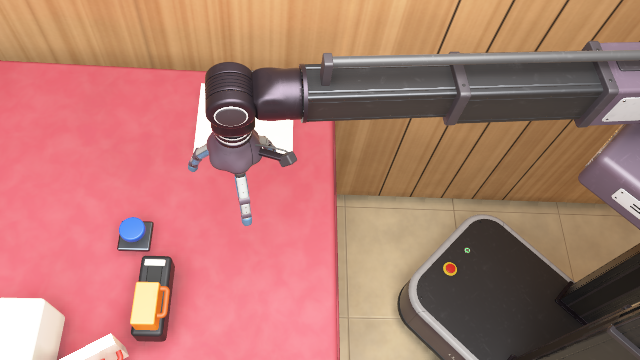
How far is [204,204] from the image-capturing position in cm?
125.7

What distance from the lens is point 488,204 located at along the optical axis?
7.711 ft

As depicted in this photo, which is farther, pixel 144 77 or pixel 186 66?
pixel 186 66

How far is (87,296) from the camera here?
1.141 metres

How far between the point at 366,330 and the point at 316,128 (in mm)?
978

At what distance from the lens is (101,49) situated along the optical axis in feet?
4.964

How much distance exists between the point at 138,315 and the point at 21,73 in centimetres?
72.9

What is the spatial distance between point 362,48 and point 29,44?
2.893 feet

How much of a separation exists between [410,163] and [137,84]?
3.457ft

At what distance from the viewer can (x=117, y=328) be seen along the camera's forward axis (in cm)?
111.7

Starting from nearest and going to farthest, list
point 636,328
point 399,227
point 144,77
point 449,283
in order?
1. point 636,328
2. point 144,77
3. point 449,283
4. point 399,227

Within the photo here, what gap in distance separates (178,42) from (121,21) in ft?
0.486

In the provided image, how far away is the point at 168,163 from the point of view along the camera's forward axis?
1296 mm

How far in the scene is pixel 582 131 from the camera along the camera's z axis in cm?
188.8

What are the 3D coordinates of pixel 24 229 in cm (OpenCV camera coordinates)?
(-62.4, 10.4, 119.3)

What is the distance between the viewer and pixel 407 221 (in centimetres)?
228.0

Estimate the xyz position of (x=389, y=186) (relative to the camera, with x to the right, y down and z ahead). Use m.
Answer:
(0.275, 0.026, 2.239)

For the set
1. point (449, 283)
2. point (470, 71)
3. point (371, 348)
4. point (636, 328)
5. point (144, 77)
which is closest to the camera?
point (470, 71)

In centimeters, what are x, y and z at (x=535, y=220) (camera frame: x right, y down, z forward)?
(89.0, 16.7, 233.5)

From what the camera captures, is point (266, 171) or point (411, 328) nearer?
point (266, 171)

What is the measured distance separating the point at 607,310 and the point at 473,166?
65.5cm

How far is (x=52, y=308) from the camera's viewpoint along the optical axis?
104.3cm

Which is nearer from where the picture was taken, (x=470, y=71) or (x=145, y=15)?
(x=470, y=71)
